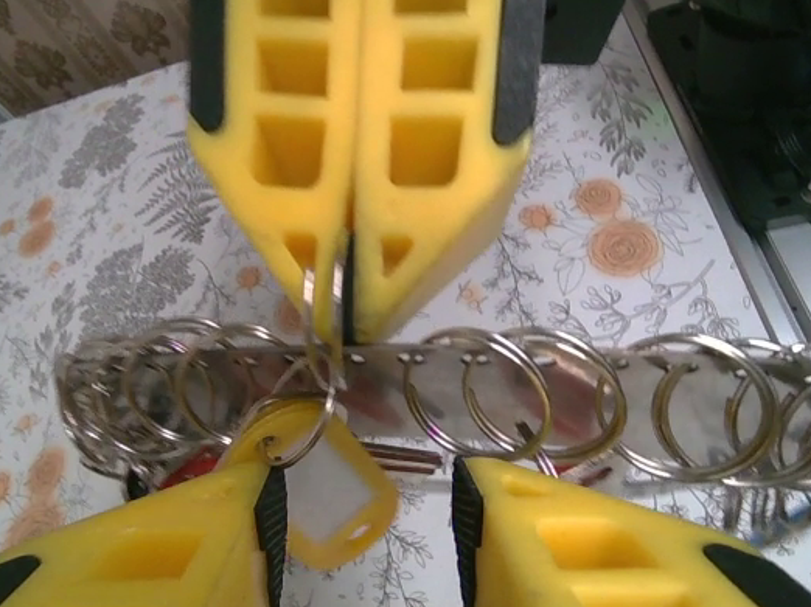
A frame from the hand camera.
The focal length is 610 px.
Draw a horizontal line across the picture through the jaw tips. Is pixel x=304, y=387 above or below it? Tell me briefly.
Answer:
In the picture, pixel x=304, y=387 is above the jaw tips.
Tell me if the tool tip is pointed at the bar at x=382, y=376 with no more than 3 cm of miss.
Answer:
yes
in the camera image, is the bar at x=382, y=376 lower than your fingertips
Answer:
No.
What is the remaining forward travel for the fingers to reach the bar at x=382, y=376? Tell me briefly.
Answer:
Estimated 1.3 cm.
